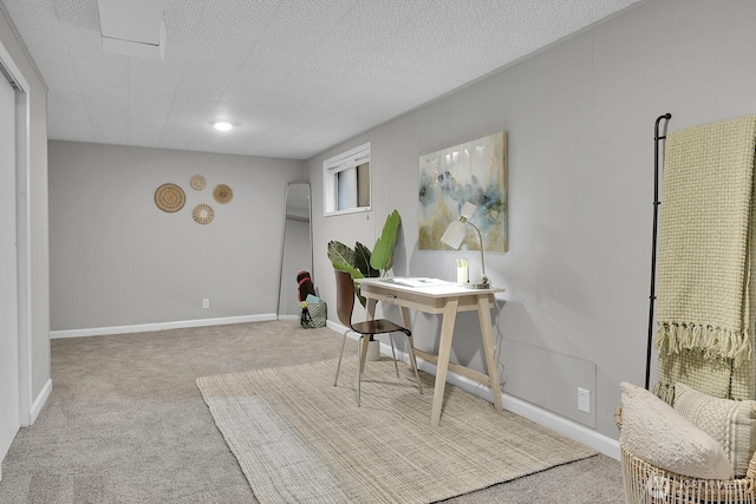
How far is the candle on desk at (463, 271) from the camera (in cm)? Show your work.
Opposite edges: (462, 258), (463, 285)
Real span ~ 17.9 cm
Apparent span = sqrt((463 - 462)**2 + (285 - 258)**2) = 27 px
Focal length ~ 470 px
Distance from the camera = focal length * real span / apparent span = 470 * 17.9 / 27 = 311.6 cm
